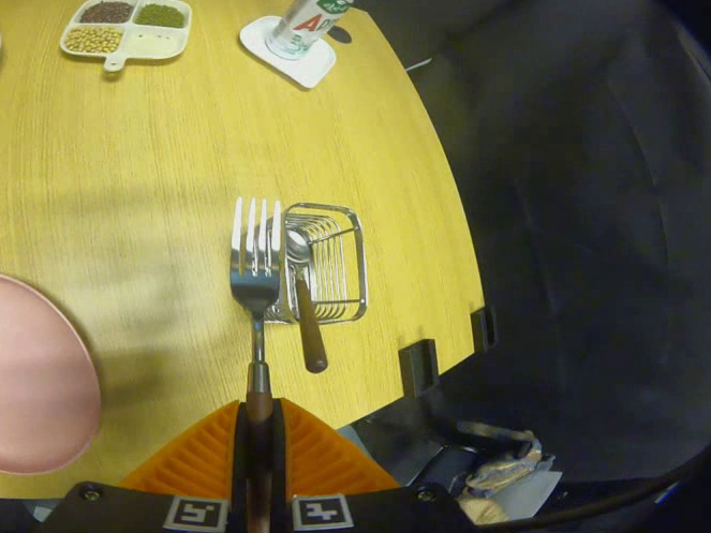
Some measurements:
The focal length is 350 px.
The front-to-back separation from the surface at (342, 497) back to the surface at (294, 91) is 358 mm.
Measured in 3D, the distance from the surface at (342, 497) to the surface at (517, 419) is 1298 mm.
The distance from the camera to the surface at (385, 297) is 455 mm.
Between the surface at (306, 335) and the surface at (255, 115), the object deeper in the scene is the surface at (255, 115).
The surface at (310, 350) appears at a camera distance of 207 mm.
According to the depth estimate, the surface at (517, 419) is 1049 mm from the camera.
